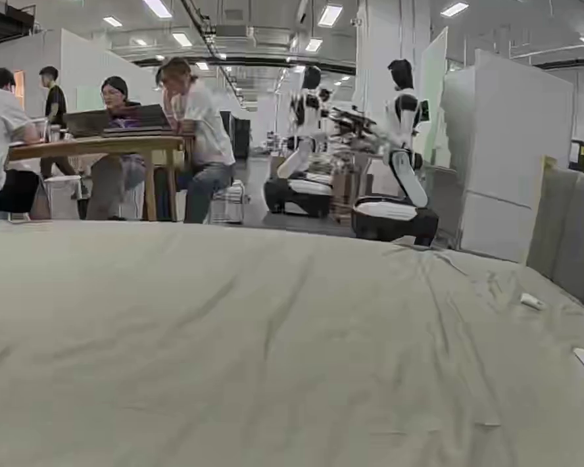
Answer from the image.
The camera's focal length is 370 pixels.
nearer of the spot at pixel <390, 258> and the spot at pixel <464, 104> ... spot at pixel <390, 258>
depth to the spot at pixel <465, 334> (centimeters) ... 58.0
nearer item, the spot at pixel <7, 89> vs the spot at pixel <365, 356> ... spot at pixel <365, 356>
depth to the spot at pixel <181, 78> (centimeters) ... 216.1
